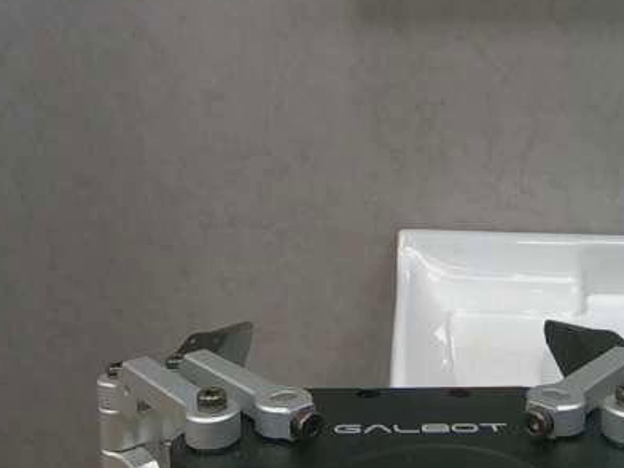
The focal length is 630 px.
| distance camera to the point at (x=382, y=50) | 69.3 centimeters. |
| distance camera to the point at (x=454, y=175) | 73.0 centimeters. |
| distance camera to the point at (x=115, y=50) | 73.9 centimeters. |
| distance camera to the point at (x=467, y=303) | 70.0 centimeters. |
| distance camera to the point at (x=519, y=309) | 69.0 centimeters. |
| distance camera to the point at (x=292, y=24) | 69.9 centimeters. |
